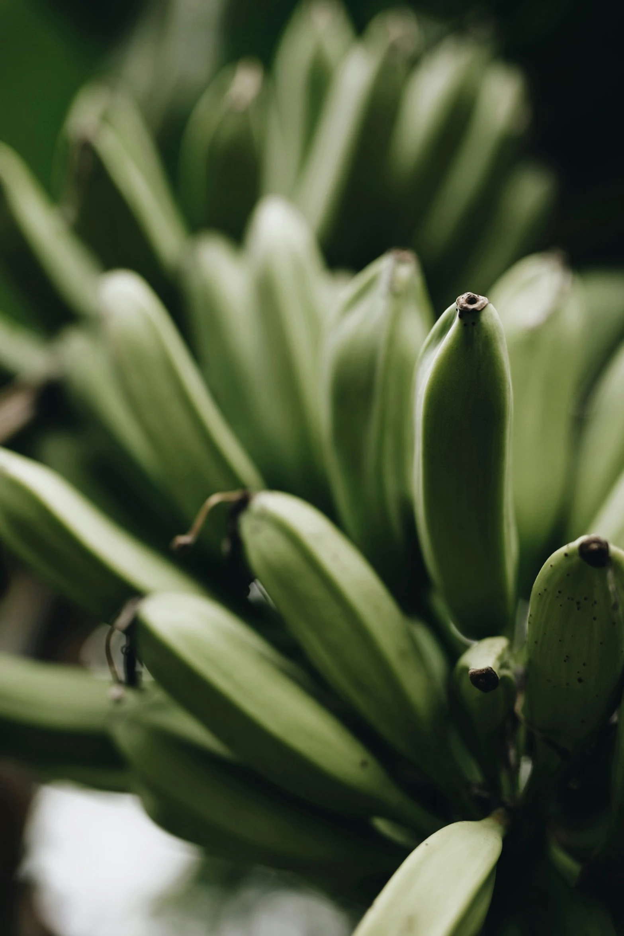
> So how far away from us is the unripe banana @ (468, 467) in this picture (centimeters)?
That's 40.1 cm.
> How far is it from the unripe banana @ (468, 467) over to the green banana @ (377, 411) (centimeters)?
Approximately 7.1 cm.
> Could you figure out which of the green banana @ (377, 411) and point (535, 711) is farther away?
The green banana @ (377, 411) is more distant.
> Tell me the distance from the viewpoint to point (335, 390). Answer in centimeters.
46.6 cm or so.
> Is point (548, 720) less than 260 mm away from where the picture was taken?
No.
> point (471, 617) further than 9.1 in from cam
Yes.
